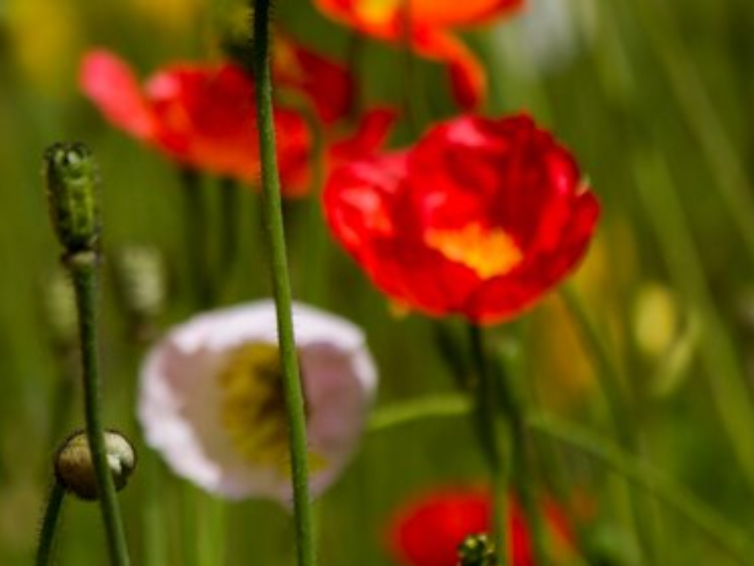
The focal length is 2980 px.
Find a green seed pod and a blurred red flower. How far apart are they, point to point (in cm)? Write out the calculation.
Green seed pod: at (73, 197), depth ≈ 44.2 cm
Blurred red flower: at (229, 110), depth ≈ 66.1 cm
Gap in the image plane ≈ 4.7 cm
Depth gap = 66.1 - 44.2 = 21.9 cm
Total distance = √(gap in the image plane² + depth gap²) = √(4.7² + 21.9²) = 22.4 cm
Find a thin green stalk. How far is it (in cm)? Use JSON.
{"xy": [494, 447], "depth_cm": 58.3}
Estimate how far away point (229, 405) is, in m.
0.658
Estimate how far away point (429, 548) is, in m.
0.727
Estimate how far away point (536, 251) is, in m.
0.558
